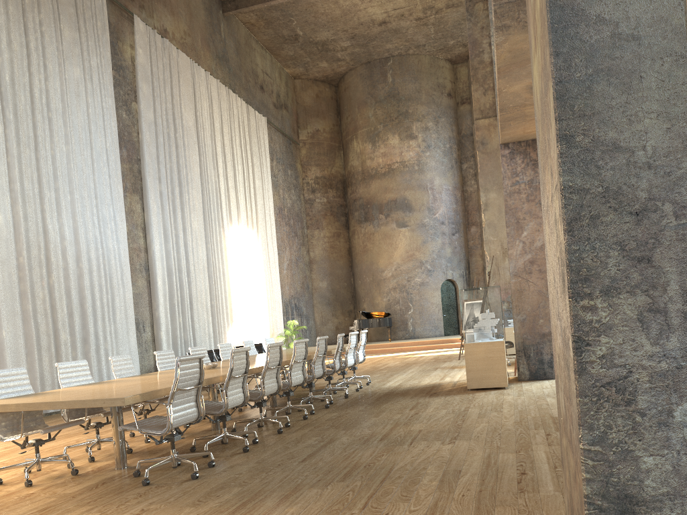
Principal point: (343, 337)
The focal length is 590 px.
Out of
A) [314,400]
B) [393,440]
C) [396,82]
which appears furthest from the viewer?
[396,82]

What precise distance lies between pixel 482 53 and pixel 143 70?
355 inches

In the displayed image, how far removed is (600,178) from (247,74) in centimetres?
2016

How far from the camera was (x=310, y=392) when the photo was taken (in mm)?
8566

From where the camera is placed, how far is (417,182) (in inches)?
921

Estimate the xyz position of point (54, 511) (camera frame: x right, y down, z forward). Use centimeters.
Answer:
(-209, 126, 426)

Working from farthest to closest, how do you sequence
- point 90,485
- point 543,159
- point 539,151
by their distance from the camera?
point 90,485
point 539,151
point 543,159

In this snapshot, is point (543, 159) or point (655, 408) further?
point (543, 159)

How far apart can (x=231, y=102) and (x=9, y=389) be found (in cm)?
1498

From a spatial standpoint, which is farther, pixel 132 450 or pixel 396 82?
pixel 396 82

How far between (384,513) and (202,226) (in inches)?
533

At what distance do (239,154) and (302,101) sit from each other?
7.72 meters

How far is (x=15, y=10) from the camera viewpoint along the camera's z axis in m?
10.1

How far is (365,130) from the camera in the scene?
23945 mm

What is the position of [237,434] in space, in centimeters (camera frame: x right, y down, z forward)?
(-109, 100, 606)

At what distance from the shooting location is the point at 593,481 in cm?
215

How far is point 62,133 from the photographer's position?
36.2 feet

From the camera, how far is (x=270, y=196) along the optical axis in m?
20.8

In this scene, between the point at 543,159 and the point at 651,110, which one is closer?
the point at 651,110

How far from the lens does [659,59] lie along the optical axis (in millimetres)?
2032

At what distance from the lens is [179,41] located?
15773mm

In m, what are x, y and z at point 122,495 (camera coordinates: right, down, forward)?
(-1.70, 1.22, 4.53)

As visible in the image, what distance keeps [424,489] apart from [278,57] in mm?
22162
